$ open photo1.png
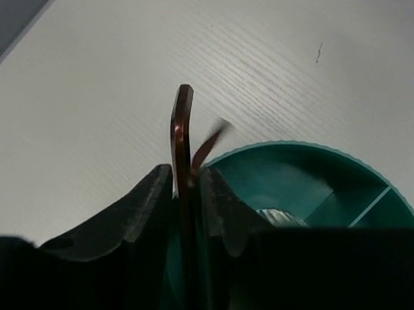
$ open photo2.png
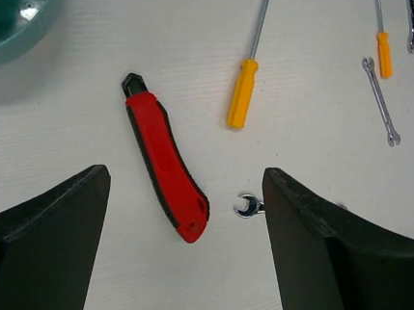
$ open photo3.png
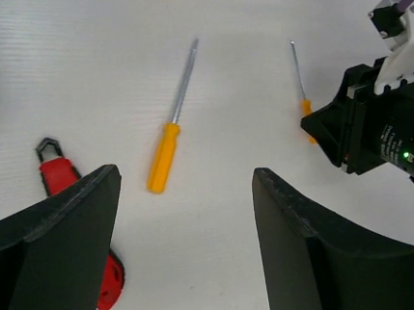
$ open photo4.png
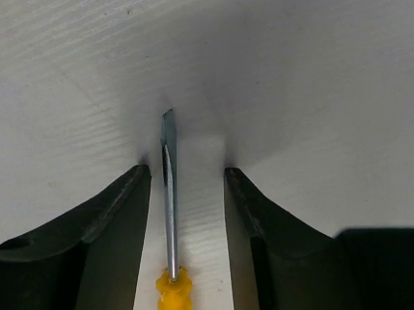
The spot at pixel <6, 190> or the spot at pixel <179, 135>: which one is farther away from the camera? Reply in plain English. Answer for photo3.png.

The spot at pixel <179, 135> sits farther back.

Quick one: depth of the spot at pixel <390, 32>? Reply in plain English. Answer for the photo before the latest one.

0.279 metres or so.

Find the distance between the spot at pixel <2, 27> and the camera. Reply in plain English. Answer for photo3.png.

Roughly 0.307 metres from the viewpoint.

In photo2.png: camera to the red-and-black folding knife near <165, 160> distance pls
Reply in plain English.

It's about 0.329 metres away.

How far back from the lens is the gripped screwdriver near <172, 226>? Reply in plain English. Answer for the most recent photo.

Depth: 0.169 metres.

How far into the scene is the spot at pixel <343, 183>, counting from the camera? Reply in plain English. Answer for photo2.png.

Maybe 0.419 metres.

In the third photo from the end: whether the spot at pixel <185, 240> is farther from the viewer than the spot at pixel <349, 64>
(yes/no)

no

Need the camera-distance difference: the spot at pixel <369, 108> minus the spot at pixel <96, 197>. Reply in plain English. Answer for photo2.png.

The spot at pixel <369, 108> sits 0.286 metres further back.

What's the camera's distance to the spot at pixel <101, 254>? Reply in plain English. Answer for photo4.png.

Close to 0.082 metres.

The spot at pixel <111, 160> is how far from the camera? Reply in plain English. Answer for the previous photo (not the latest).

0.351 metres or so.

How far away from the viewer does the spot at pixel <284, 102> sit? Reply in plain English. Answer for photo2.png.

It's 0.385 metres away.

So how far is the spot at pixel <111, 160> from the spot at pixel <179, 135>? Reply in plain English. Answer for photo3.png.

The distance is about 0.072 metres.

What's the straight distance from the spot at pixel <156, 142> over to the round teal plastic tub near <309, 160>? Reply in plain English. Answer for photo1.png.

Approximately 0.122 metres.

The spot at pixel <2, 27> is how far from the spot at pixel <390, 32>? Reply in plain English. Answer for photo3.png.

Roughly 0.312 metres.

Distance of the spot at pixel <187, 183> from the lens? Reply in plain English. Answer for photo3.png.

About 0.384 metres from the camera.

